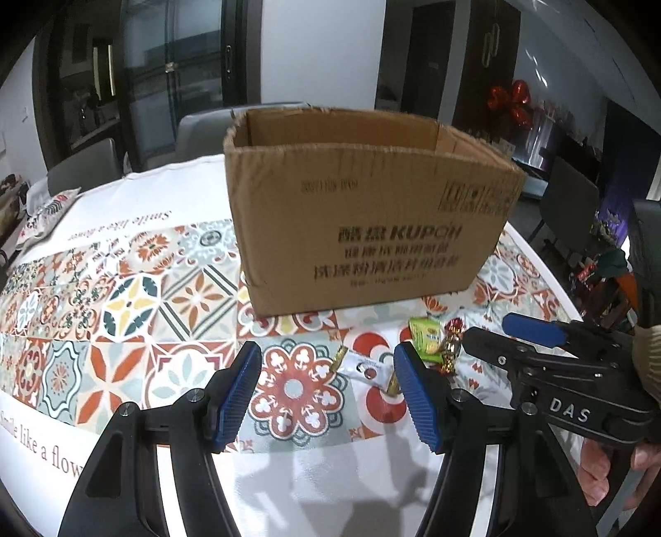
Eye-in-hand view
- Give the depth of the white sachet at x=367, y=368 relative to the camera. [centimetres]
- 18.9cm.
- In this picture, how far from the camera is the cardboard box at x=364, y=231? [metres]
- 0.168m.
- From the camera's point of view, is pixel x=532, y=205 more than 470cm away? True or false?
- False.
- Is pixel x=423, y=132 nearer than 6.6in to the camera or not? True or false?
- False.
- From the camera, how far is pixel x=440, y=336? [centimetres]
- 21.8cm.
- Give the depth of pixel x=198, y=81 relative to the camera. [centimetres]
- 90.6cm.
